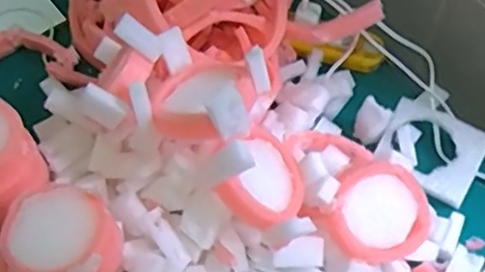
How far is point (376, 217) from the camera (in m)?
0.640
